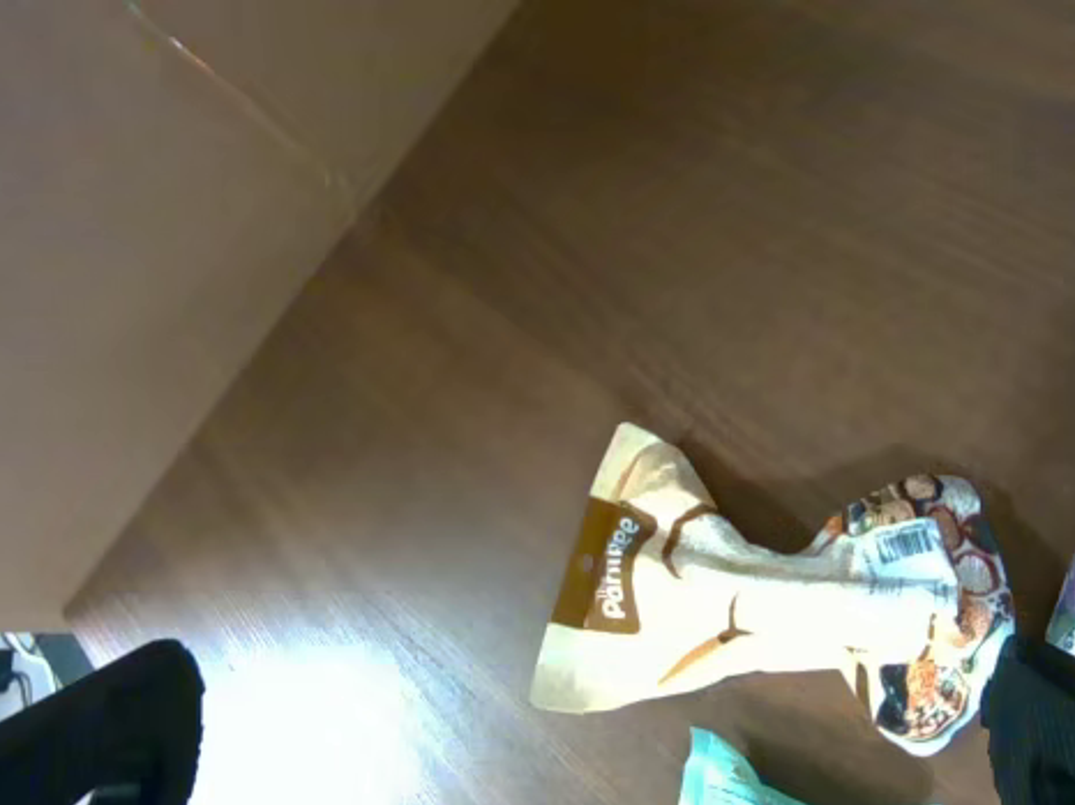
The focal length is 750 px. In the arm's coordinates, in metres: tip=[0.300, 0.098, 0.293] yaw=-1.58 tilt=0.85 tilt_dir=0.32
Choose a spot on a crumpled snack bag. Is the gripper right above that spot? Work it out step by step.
Crumpled snack bag: at (771, 603)
Going straight down, the gripper lands at: (830, 678)
Error right in the image ≈ -0.020 m
Error up in the image ≈ 0.033 m
Image right, in the arm's axes = (cos(yaw), sin(yaw)) = (cos(-1.58), sin(-1.58)) = (-0.009, -1.000)
Image up, in the arm's axes = (-sin(yaw), cos(yaw)) = (1.000, -0.009)
Move = error right · image right + error up · image up = -0.020 · (-0.009, -1.000) + 0.033 · (1.000, -0.009) = (0.033, 0.020) m
Goal = tip + move = (0.300, 0.098) + (0.033, 0.020) = (0.333, 0.118) m
Length of the move = √(0.033² + 0.020²) = 0.039 m
Lined up (within 0.02 m)? 0.039 ≥ 0.02, so no
